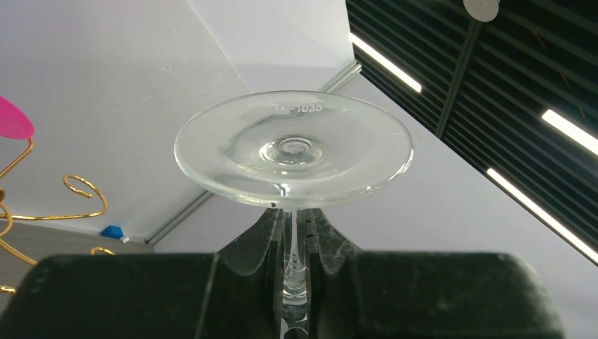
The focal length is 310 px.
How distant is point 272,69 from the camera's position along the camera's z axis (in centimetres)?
84.3

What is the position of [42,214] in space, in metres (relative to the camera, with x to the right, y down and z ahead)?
(-0.600, 0.103, 0.706)

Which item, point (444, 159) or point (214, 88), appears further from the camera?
point (444, 159)

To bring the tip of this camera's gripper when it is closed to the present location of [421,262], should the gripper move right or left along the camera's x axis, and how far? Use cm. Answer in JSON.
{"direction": "right", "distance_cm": 1.7}

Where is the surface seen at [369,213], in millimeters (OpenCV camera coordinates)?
(208, 128, 896)

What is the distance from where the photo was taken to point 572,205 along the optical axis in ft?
8.143

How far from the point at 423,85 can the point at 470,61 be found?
0.650 metres

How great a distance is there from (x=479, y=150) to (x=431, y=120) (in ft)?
1.850

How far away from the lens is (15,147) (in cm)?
56.6

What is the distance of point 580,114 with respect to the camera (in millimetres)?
1893

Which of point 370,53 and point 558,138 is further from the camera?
point 370,53

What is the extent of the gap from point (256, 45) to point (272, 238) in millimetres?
741

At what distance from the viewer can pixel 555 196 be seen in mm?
2572

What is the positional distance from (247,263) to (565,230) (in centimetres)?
365.6

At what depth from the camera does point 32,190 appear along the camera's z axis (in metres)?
0.647

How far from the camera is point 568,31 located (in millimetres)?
1595

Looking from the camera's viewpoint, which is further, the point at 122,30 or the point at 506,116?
the point at 506,116

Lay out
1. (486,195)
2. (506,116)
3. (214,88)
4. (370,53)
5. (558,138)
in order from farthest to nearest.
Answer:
(370,53) → (506,116) → (558,138) → (486,195) → (214,88)

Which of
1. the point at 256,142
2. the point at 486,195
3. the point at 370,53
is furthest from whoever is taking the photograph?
the point at 370,53

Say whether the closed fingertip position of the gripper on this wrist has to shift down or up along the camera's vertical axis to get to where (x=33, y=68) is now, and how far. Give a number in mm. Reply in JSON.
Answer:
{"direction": "up", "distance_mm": 186}

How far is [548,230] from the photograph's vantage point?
30.26 inches

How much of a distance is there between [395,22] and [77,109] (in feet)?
8.777

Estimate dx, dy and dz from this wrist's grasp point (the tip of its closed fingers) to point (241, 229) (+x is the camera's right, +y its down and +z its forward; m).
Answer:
(-0.182, 0.174, 0.833)

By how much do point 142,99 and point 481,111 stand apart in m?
2.699

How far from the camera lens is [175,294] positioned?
0.032 meters

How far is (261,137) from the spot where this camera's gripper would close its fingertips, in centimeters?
4.6

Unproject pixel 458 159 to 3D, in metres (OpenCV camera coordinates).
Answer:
(0.465, -0.030, 0.884)
